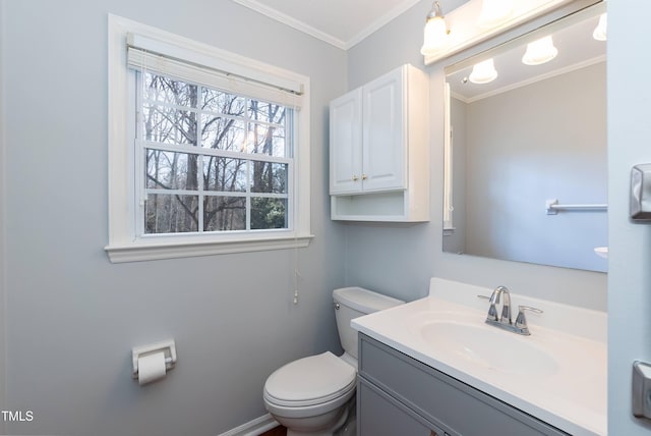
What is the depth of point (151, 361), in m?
1.322
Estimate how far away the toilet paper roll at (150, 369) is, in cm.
123.9
